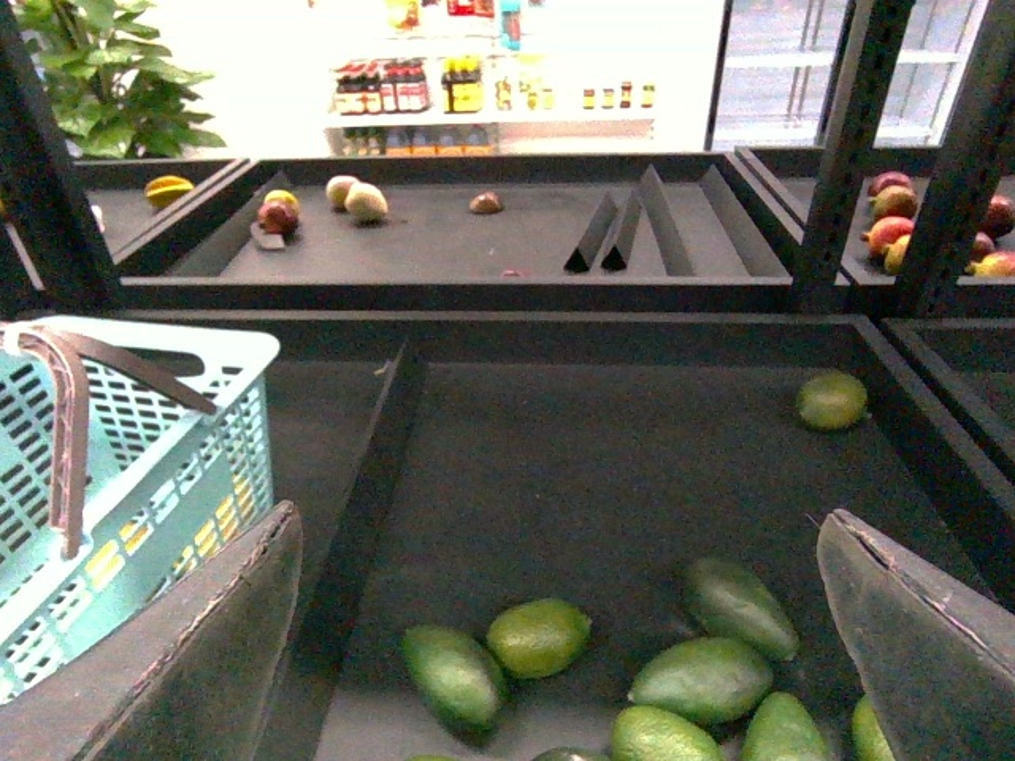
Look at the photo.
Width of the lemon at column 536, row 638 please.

~7.4 centimeters

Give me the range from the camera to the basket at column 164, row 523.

~44.7 centimeters

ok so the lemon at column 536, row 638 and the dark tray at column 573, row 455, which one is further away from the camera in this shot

the dark tray

